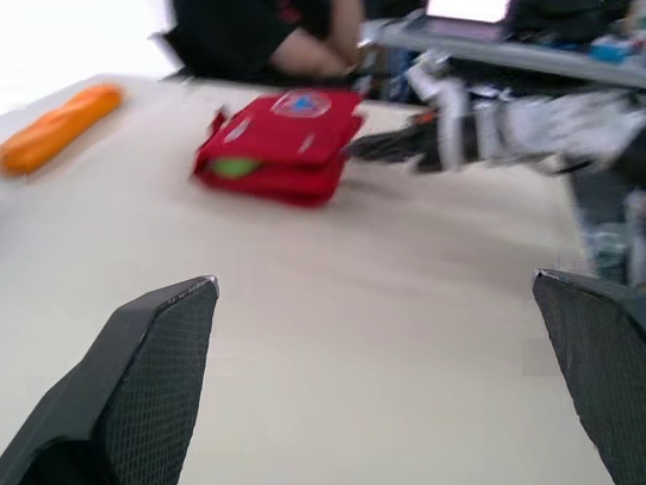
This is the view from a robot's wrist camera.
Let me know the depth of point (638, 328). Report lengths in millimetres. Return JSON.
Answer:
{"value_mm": 69}
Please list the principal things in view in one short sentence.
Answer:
The view includes a pale tabletop, a red fabric pouch, an orange elongated object, a robotic arm, part of a person, a screen, and two dark gripper fingers.
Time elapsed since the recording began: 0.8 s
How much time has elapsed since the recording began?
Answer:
0.8 s
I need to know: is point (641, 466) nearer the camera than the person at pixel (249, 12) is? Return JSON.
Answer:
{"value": true}
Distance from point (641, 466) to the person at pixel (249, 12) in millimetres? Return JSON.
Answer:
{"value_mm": 1047}
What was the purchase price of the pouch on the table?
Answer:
The photo cannot show that.
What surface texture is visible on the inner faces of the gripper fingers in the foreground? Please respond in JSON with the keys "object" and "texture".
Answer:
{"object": "gripper fingers", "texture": "fine grid"}
